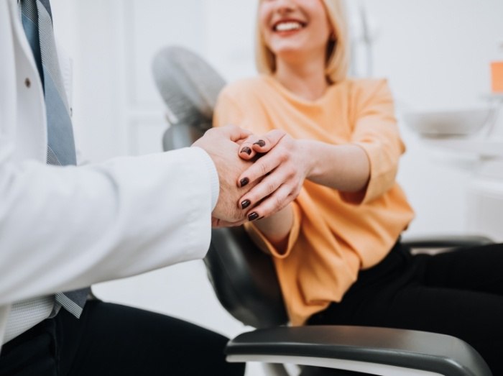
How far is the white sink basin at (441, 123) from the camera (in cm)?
120.5
